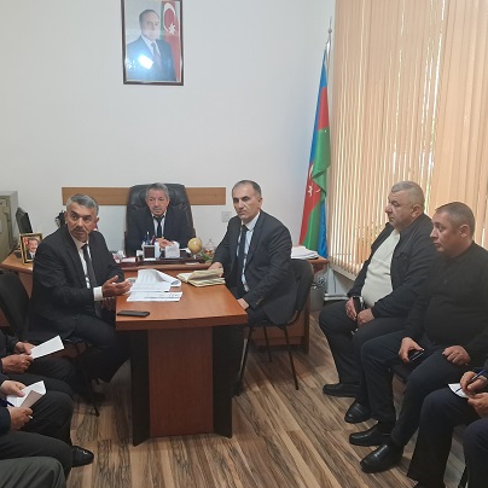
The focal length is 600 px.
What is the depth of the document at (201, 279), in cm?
370.6
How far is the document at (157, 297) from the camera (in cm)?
340.7
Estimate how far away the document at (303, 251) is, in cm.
442.3
